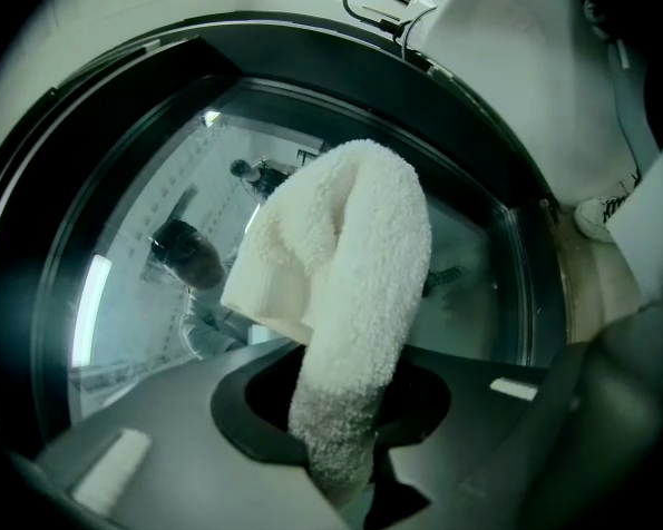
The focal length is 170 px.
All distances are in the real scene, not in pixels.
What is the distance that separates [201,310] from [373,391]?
68.4 centimetres

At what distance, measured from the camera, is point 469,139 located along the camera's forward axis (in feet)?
0.689

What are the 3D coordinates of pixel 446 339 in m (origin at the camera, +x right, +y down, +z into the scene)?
(0.436, 0.288, 0.546)

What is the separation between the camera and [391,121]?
231 mm

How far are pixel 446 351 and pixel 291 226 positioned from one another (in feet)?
2.358

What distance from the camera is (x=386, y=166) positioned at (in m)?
0.073

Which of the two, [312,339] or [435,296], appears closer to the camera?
[312,339]

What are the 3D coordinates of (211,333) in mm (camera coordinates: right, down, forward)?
(-421, 246, 500)

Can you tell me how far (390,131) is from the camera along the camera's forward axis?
24.9 centimetres

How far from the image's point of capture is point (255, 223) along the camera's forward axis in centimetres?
8.4

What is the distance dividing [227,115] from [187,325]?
2.122 ft

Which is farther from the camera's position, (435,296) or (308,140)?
(435,296)

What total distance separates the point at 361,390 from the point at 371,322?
28mm

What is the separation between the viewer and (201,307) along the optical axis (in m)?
0.520

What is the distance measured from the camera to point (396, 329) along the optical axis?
64mm

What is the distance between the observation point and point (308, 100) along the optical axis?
21.7cm

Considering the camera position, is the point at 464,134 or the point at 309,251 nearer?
the point at 309,251

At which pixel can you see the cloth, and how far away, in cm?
[353,273], 6.7 cm
